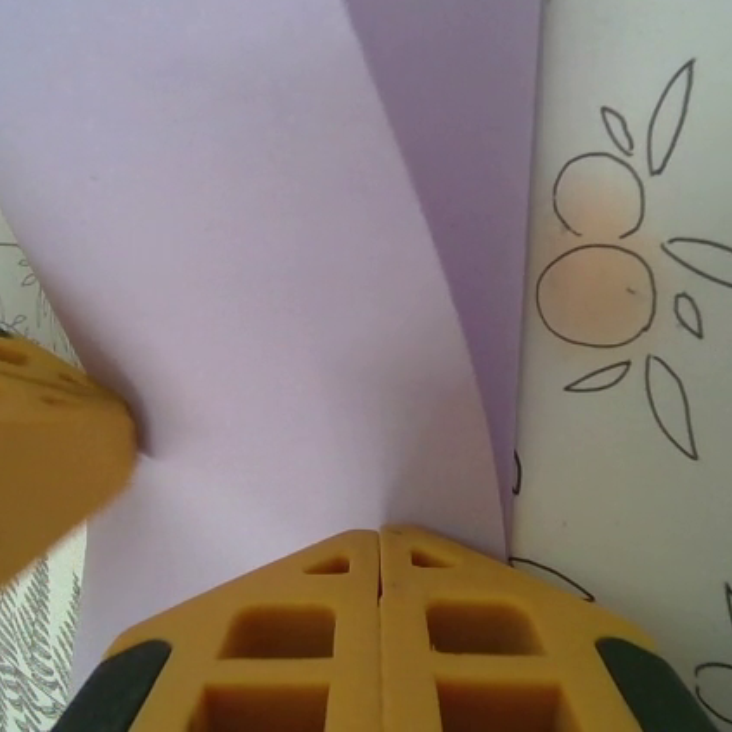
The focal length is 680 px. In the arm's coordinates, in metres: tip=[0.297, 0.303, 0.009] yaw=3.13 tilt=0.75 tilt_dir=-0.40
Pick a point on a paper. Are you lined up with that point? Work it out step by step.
Paper: pixel (153, 75)
Spot straight below the gripper: (390, 559)
Gap right in the picture ≈ -0.049 m
Gap up in the picture ≈ 0.068 m
Picture right, in the arm's axes = (cos(yaw), sin(yaw)) = (cos(3.13), sin(3.13)) = (-1.000, 0.012)
Picture up, in the arm's axes = (-sin(yaw), cos(yaw)) = (-0.012, -1.000)
Move = gap right × picture right + gap up × picture up = -0.049 × (-1.000, 0.012) + 0.068 × (-0.012, -1.000) = (0.048, -0.069) m
Target = tip + move = (0.297, 0.303) + (0.048, -0.069) = (0.345, 0.234) m
Distance to move = √(0.048² + (-0.069)²) = 0.084 m
Lined up (within 0.02 m)? 0.084 ≥ 0.02, so no
